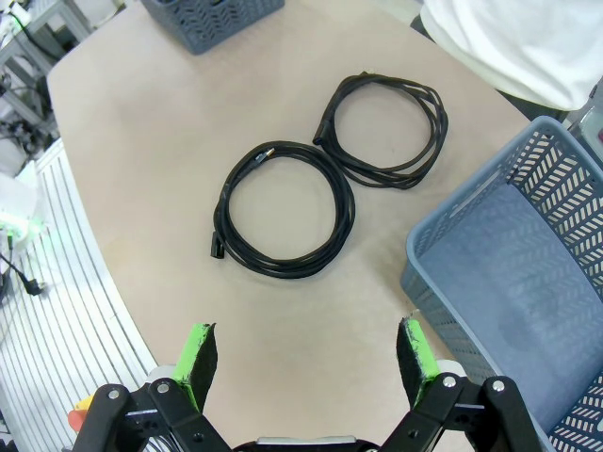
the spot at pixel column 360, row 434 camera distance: 316 millimeters
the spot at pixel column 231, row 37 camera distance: 524 millimeters
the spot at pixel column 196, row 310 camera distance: 383 millimeters
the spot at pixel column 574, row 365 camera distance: 293 millimeters
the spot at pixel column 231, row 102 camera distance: 472 millimeters
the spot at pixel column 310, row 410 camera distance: 332 millimeters
